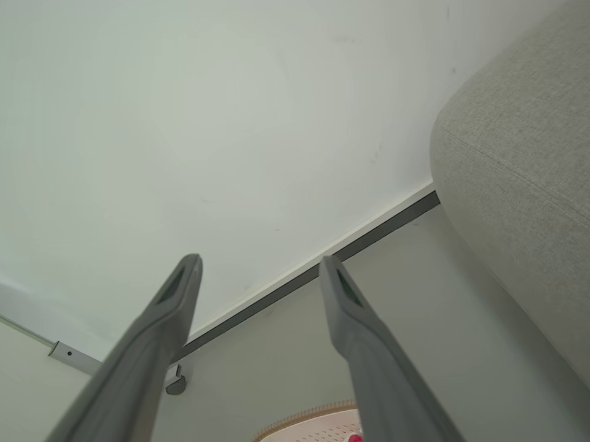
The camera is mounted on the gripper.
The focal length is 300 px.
(1) From the camera, how far is the spot at pixel (x=344, y=237)? A rough figure will do.
Solution: Roughly 77 cm
(2) What's the distance from my viewpoint to the spot at pixel (x=578, y=425)? A rough figure will do.
Solution: Roughly 35 cm
(3) How long would a straight line from the spot at pixel (x=496, y=302) to the spot at pixel (x=204, y=17) be? A rough figure will do.
Solution: Roughly 68 cm
(4) At what distance from the camera does the spot at pixel (x=18, y=26) appear? A rough figure will do.
Solution: Roughly 48 cm
